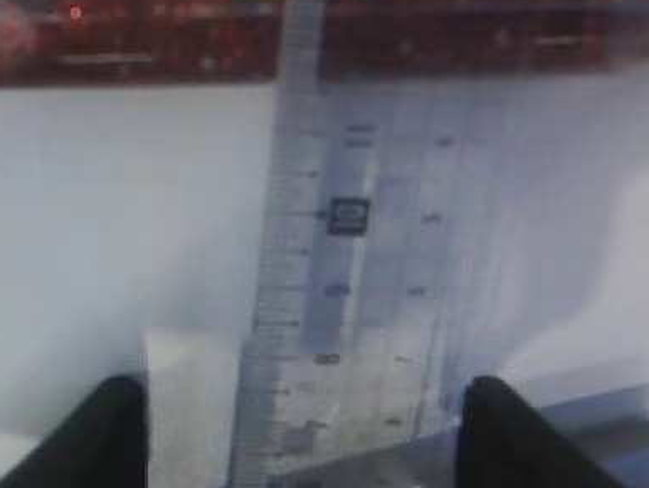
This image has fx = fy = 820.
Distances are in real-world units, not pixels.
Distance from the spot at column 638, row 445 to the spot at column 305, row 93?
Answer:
8.1 cm.
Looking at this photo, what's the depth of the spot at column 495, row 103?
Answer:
11.4 cm.
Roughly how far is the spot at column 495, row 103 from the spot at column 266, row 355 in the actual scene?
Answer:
4.8 cm.
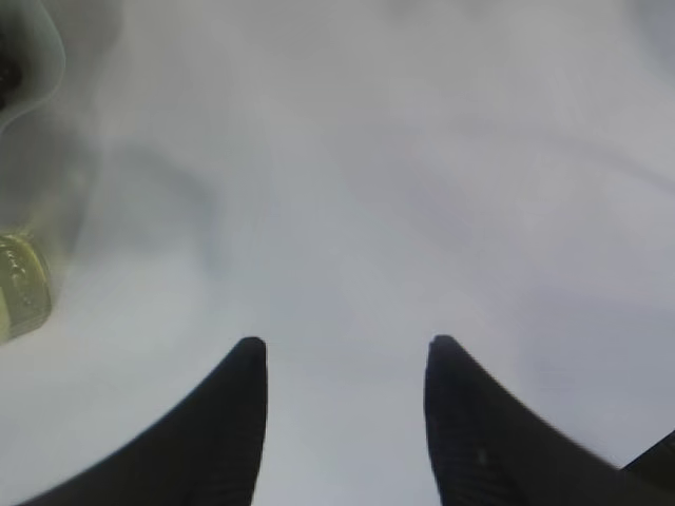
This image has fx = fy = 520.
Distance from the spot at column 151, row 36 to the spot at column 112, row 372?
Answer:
20.7 cm.
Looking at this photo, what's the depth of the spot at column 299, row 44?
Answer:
32.5 cm.
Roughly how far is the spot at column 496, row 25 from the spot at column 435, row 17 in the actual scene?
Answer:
4.0 cm.
